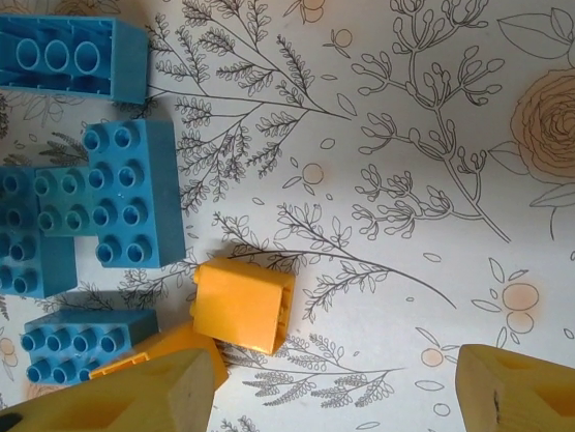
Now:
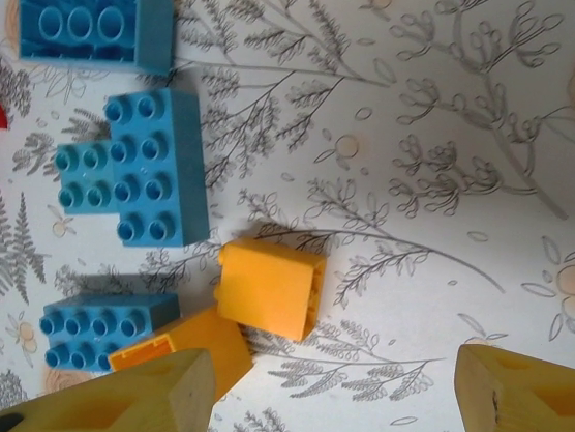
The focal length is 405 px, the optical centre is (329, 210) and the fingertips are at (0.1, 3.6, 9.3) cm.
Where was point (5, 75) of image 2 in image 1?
out of view
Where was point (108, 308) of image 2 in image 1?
[88, 325]
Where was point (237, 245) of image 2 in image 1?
[211, 265]
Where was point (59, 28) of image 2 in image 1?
[36, 59]
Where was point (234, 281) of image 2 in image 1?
[209, 298]
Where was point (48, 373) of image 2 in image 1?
[29, 387]
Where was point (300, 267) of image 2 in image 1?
[271, 285]
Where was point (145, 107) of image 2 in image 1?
[121, 137]
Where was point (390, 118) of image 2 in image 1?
[352, 148]
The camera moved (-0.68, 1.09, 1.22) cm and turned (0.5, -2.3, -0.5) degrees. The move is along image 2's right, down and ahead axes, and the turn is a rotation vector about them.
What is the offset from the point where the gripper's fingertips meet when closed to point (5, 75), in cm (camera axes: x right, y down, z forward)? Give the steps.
In image 1: out of view, so can't triangulate
Depth by eye ≈ 20.8 cm
Right of the camera ≈ -16.9 cm
Down from the camera ≈ -7.1 cm
Offset = (right, down, depth) - fingertips = (-16.9, -7.1, 20.8) - (0.1, 3.6, 9.3) = (-17.0, -10.7, 11.5) cm
Between the fingers? no
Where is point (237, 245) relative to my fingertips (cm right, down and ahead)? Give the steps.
In image 1: (211, 265)
Lens distortion: small
Corrected for the turn = (211, 265) rotated by (-0.5, 2.3, 0.5) degrees = (228, 267)
Parallax in y = 267 - 245 = 22 px
Pixels from centre = 267 - 210 = 57 px
Depth = (focal length × move down - pixels from centre × move ahead) / parallax = (405 × 1.09 - 57 × 1.22) / 22 = (441.45 - 69.54) / 22 = 371.91 / 22 = 16.9 cm
Right of the camera = (x - centre x) × depth / focal length = (237 - 329) × 16.9 / 405 = -3.8 cm
Down from the camera = (y - centre y) × depth / focal length = (245 - 210) × 16.9 / 405 = 1.5 cm
Offset = (right, down, depth) - fingertips = (-3.8, 1.5, 16.9) - (0.1, 3.6, 9.3) = (-3.9, -2.1, 7.6) cm
Between the fingers? no
